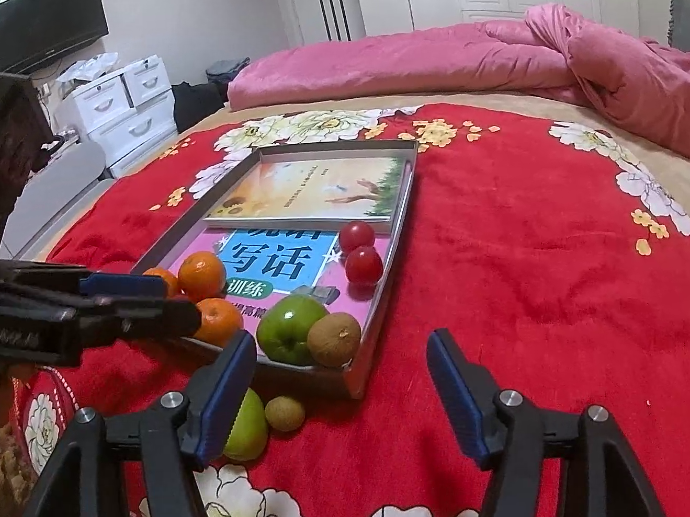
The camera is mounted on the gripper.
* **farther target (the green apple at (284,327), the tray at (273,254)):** tray
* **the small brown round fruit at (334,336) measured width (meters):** 0.03
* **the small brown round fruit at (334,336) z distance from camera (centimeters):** 14
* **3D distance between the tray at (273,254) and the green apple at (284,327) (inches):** 5
